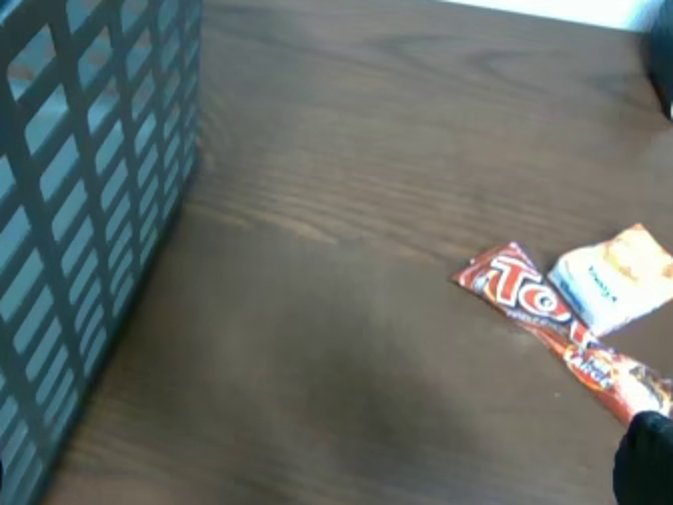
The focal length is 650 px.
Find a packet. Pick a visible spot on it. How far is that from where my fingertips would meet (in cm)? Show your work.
Where the fingertips would meet: pixel (296, 447), depth ≈ 9.5 cm
Packet: pixel (615, 277), depth ≈ 40.5 cm
Ahead = object depth - fingertip depth = 40.5 - 9.5 = 31.0 cm
Right of the fingertips ≈ 19.7 cm
Down from the fingertips ≈ 0.4 cm
Total distance = sqrt(ahead^2 + right^2 + down^2) = sqrt(31.0^2 + 19.7^2 + 0.4^2) = 36.7 cm
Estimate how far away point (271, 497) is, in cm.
34.2
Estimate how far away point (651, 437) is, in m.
0.087
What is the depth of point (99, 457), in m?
0.351
